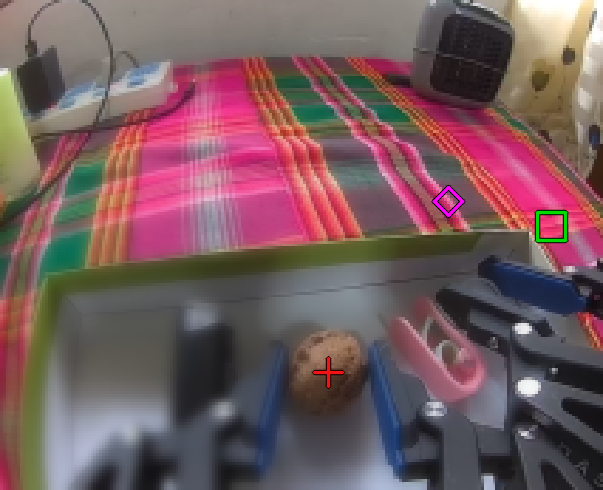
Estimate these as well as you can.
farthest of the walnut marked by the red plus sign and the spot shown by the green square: the spot shown by the green square
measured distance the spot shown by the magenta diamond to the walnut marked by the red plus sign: 0.156 m
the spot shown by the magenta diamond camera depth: 0.199 m
